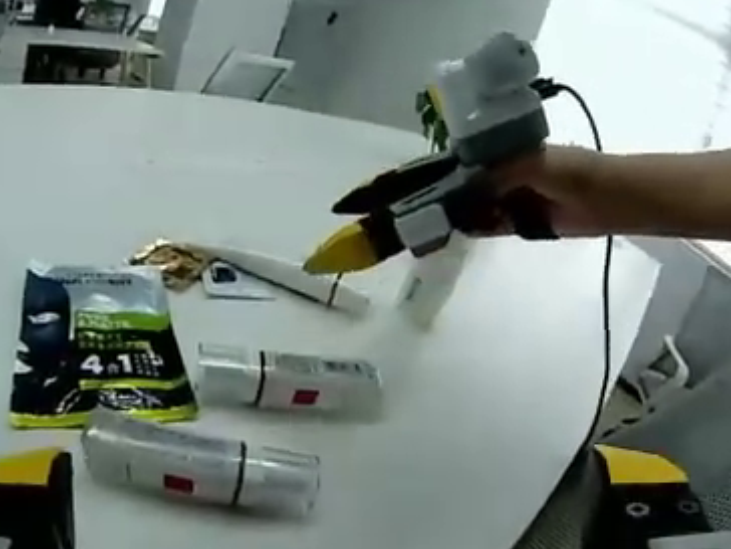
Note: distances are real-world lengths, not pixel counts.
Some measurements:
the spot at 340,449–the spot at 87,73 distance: 373.2 cm
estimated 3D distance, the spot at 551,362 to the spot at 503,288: 16.0 cm
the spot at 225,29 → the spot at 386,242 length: 295.4 cm
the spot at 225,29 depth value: 249.3 cm
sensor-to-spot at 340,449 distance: 25.7 cm
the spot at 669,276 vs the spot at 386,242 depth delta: 172.0 cm
